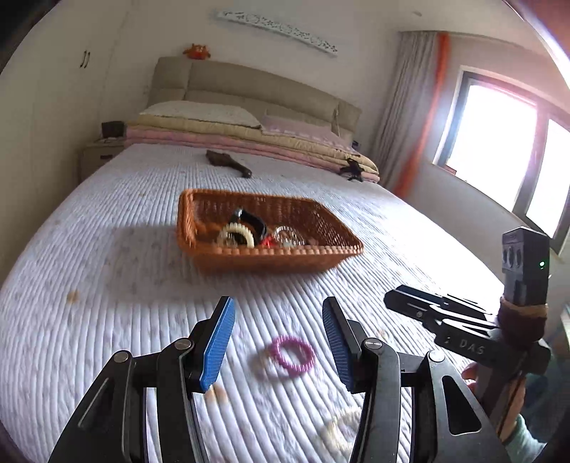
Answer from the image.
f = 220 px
Which is the closer of the two, pixel x=181, y=370 or the folded blankets near x=249, y=137? Pixel x=181, y=370
Please report the distance between the lens and pixel x=175, y=104. A rough figure will do. 38 inches
please estimate depth for the brown wicker basket near x=263, y=259
A rough figure will do. 11 inches
What is the distance between the folded blankets near x=249, y=137 and pixel x=316, y=354, measured point to point? A rough figure will do. 46 inches
What is the Euclidean distance between pixel x=375, y=211 and pixel x=181, y=370? A rough figure will do. 36 inches
Pixel x=155, y=346 and the white quilted bed near x=106, y=285: which of them is farther from the lens? The white quilted bed near x=106, y=285
